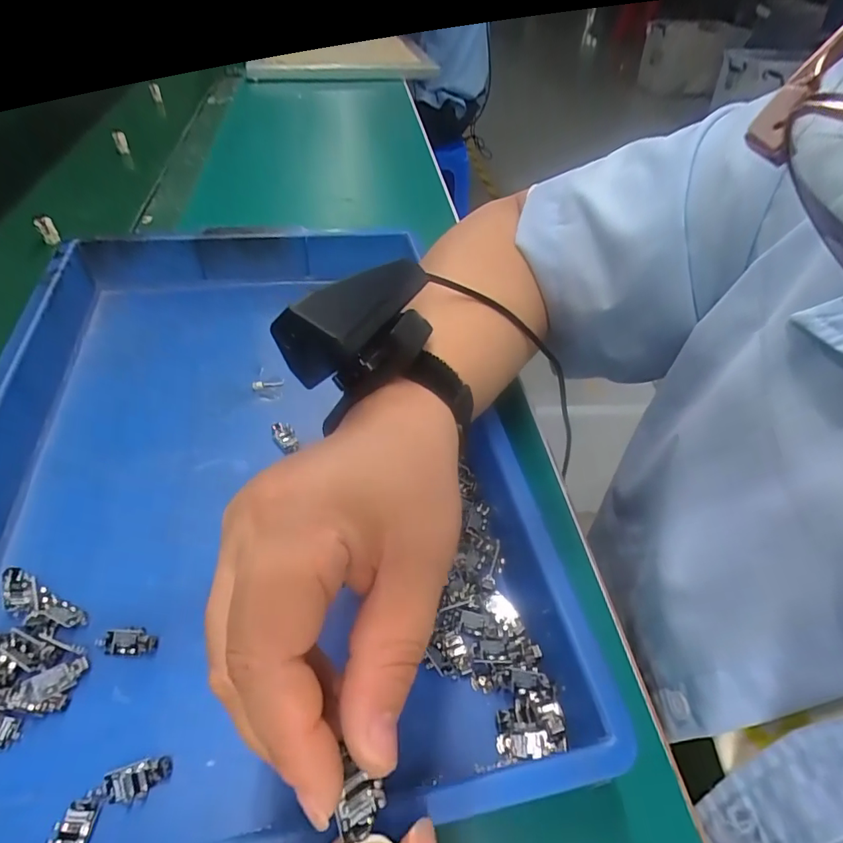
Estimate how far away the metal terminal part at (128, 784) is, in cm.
20.0
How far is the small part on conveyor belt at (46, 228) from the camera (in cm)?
49.5
